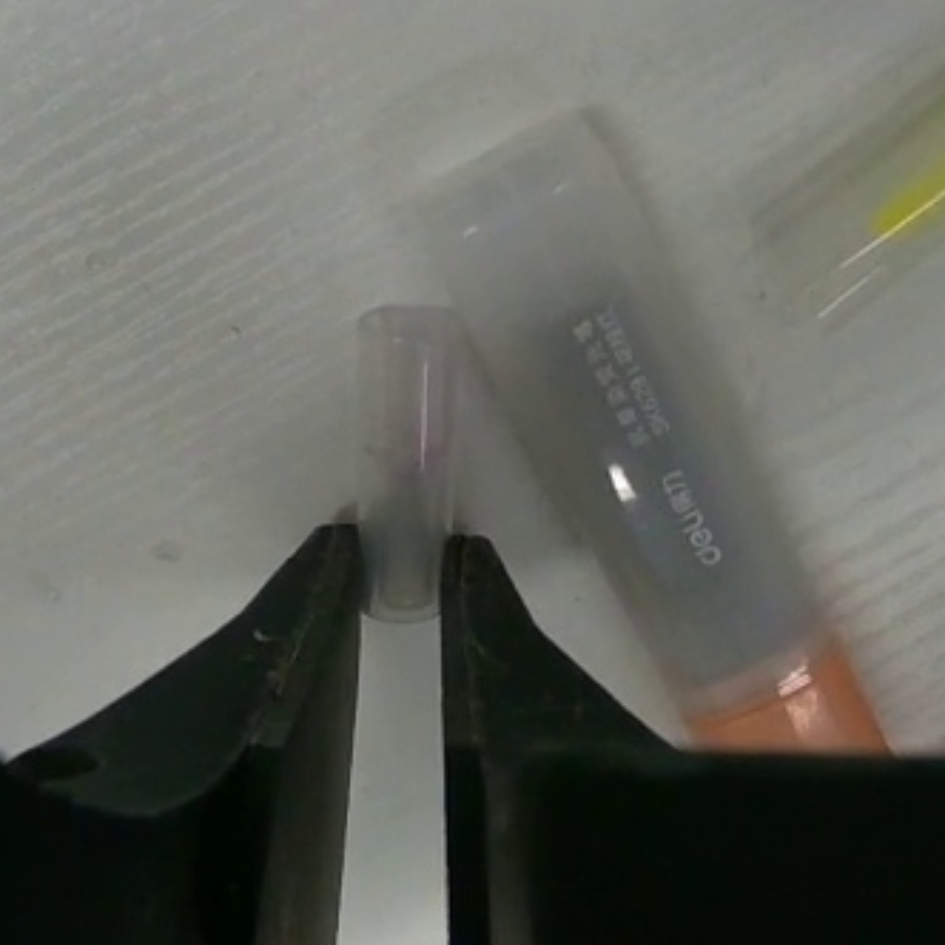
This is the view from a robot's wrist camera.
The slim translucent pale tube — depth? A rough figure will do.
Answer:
Approximately 5 inches.
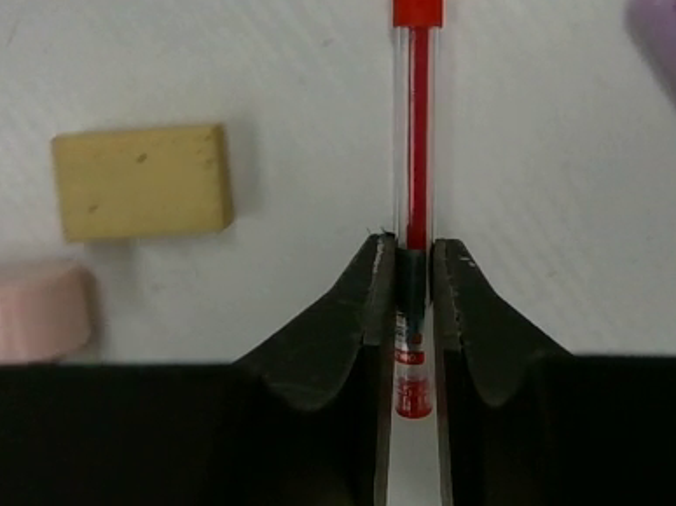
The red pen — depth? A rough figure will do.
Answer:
Approximately 6 inches.
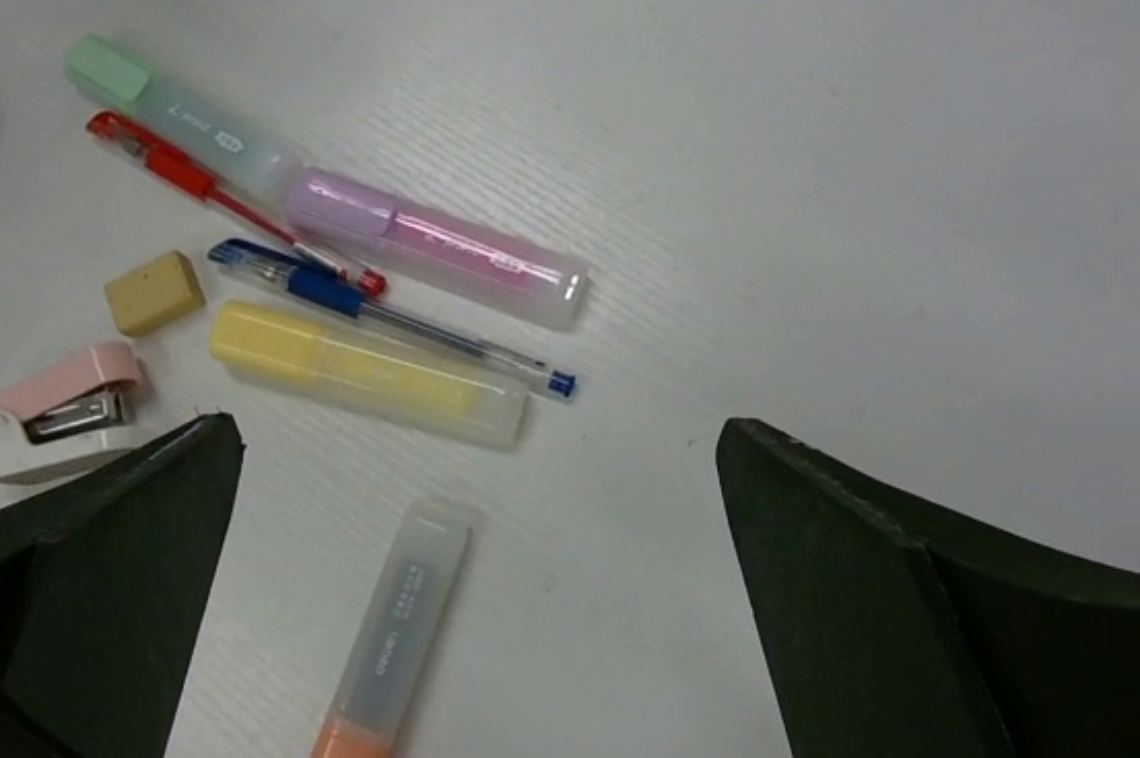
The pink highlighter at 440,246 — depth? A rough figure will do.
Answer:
Approximately 12 inches.
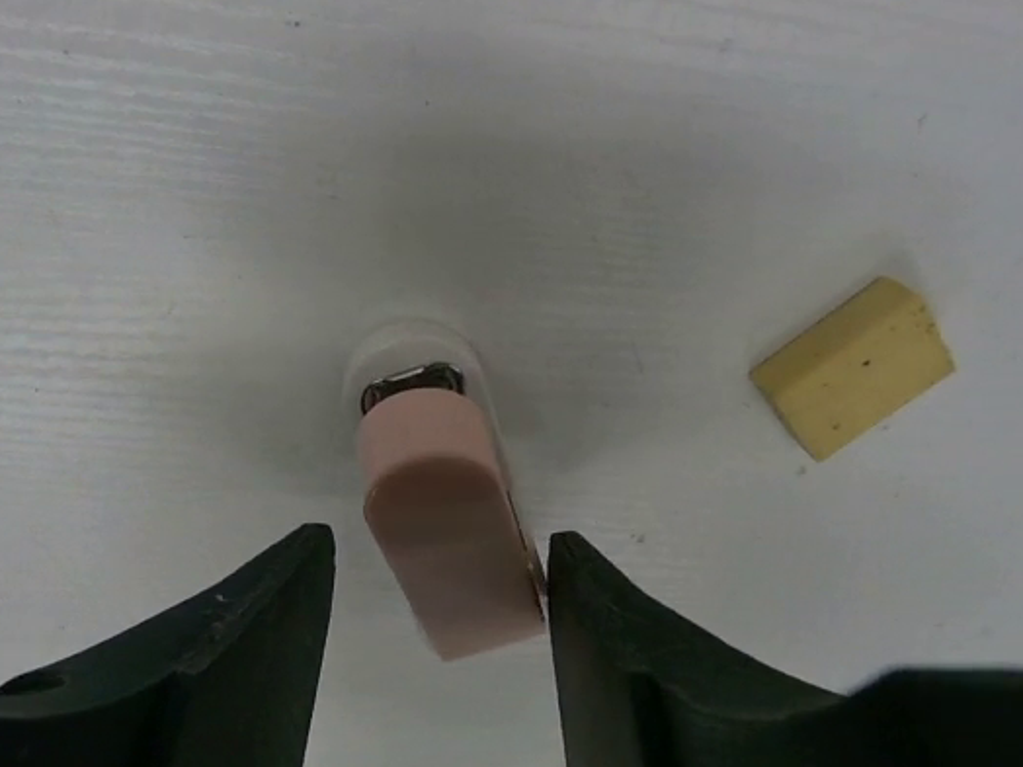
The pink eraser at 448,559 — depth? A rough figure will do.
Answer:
Approximately 5 inches.
